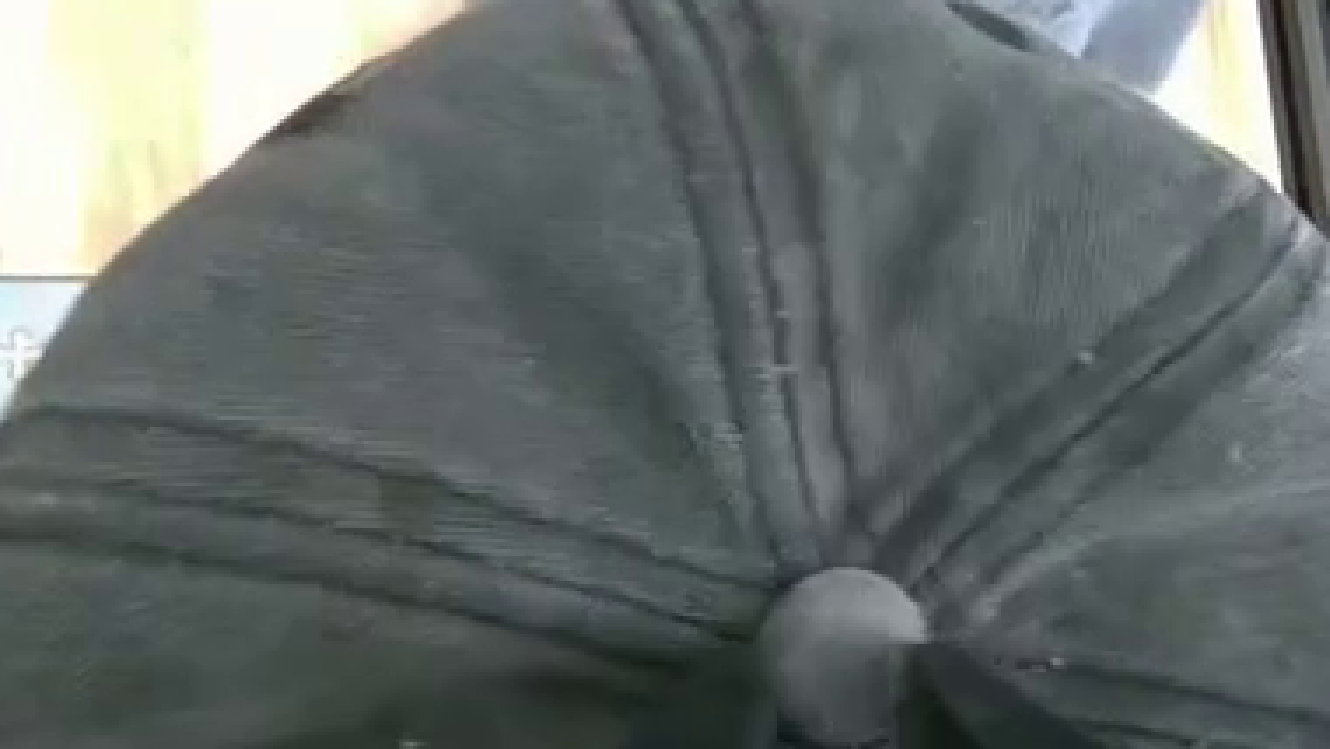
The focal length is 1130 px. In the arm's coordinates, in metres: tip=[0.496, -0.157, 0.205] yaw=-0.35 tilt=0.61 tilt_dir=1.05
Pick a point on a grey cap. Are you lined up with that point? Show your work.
Grey cap: at (726, 292)
Where the gripper would land if it went straight down: (848, 683)
Error right in the picture ~ -0.015 m
Error up in the picture ~ 0.032 m
Picture right, in the arm's axes = (cos(yaw), sin(yaw)) = (cos(-0.35), sin(-0.35)) = (0.939, -0.343)
Picture up, in the arm's axes = (-sin(yaw), cos(yaw)) = (0.343, 0.939)
Move = error right * picture right + error up * picture up = -0.015 * (0.939, -0.343) + 0.032 * (0.343, 0.939) = (-0.003, 0.035) m
Target = tip + move = (0.496, -0.157) + (-0.003, 0.035) = (0.493, -0.122) m
Distance to move = sqrt((-0.003)**2 + 0.035**2) = 0.035 m
Lined up (within 0.02 m)? 0.035 >= 0.02, so no
